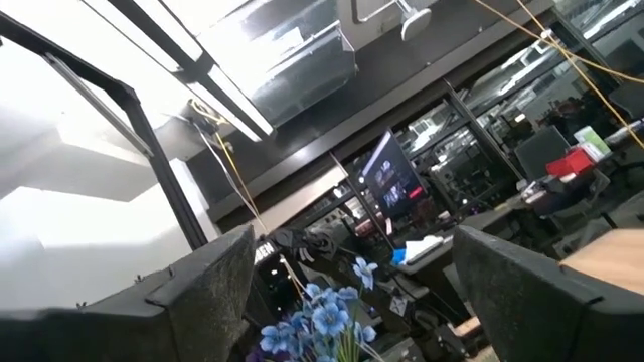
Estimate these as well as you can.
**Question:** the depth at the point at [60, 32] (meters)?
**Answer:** Roughly 2.12 metres.

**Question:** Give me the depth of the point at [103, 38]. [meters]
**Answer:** Around 2.31 metres.

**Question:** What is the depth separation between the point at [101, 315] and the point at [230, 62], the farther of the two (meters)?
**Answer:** About 2.52 metres.

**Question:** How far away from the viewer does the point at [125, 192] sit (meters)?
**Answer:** Looks like 3.77 metres.

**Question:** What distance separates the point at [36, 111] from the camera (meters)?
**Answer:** I'd estimate 2.49 metres.

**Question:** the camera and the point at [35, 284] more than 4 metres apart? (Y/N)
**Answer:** N

